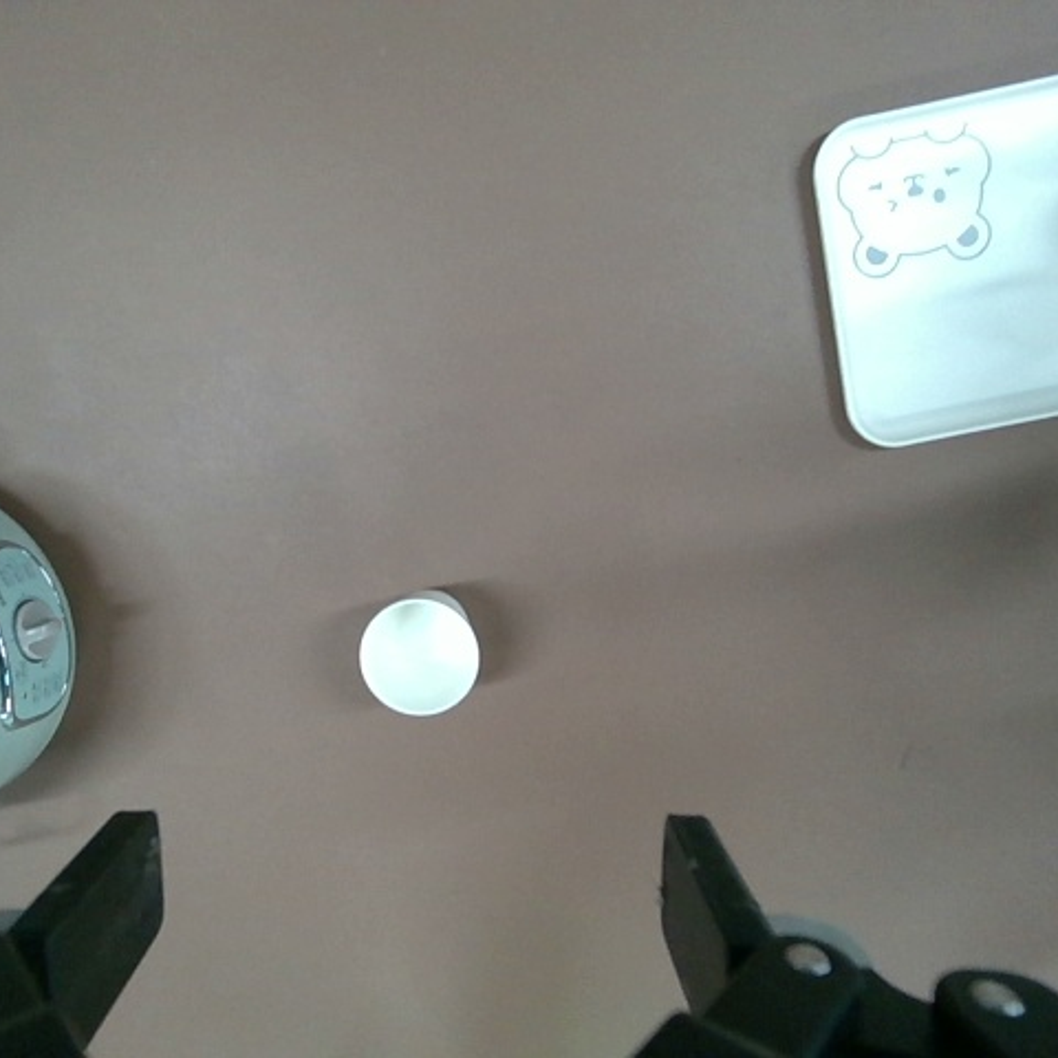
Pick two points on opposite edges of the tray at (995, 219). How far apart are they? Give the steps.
Actual span ~ 22.3 cm
Opposite edges: (978, 93), (1041, 418)
Apparent span = sqrt((1041 - 978)**2 + (418 - 93)**2) = 331 px
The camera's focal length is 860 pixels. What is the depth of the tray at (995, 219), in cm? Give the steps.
Distance = focal length * actual span / apparent span = 860 * 22.3 / 331 = 57.9 cm
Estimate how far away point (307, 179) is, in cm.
59.3
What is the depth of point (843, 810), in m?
0.64
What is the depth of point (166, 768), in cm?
65.4
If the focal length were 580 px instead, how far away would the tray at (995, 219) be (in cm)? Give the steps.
Distance = focal length * actual span / apparent span = 580 * 22.3 / 331 = 39.1 cm
